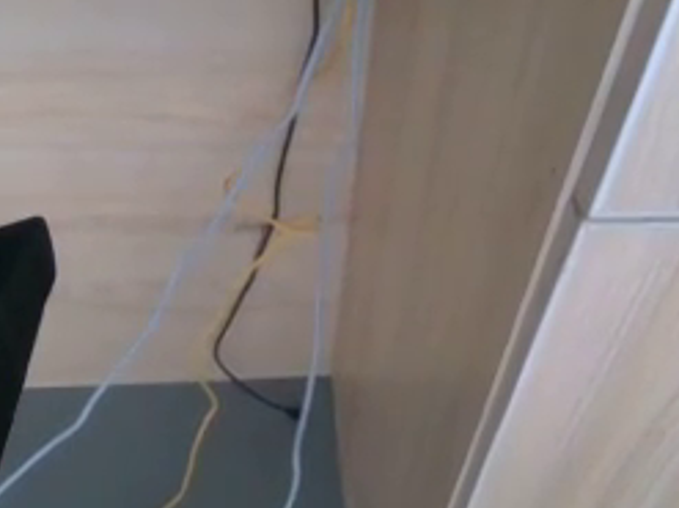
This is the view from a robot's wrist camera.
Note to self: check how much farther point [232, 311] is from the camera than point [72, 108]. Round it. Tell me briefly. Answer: Just about 9 inches.
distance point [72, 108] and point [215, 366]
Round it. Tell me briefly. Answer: Around 17 inches, point to point.
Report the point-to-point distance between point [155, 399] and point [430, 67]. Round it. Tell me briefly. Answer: Around 29 inches.
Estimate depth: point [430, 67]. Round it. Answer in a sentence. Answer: It's 24 inches away.
